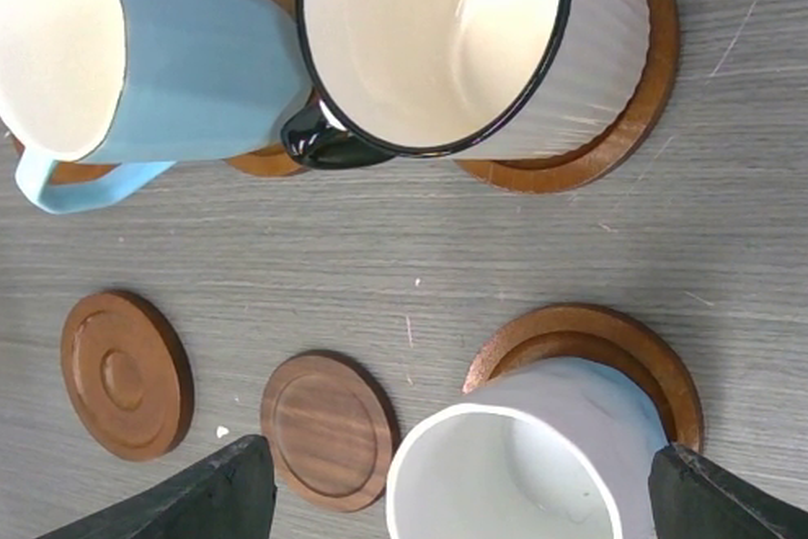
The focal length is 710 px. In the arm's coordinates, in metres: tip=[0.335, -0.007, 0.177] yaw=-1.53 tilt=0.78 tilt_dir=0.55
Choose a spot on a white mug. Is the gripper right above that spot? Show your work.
White mug: at (518, 516)
Spot straight below the gripper: (633, 341)
Error right in the image: about -0.045 m
Error up in the image: about -0.081 m
Image right, in the arm's axes = (cos(yaw), sin(yaw)) = (cos(-1.53), sin(-1.53)) = (0.041, -0.999)
Image up, in the arm's axes = (-sin(yaw), cos(yaw)) = (0.999, 0.041)
Move = error right * image right + error up * image up = -0.045 * (0.041, -0.999) + (-0.081) * (0.999, 0.041) = (-0.083, 0.042) m
Goal = tip + move = (0.335, -0.007) + (-0.083, 0.042) = (0.252, 0.035) m
Distance to move = sqrt((-0.083)^2 + 0.042^2) = 0.093 m
Lined up (within 0.02 m)? 0.093 >= 0.02, so no
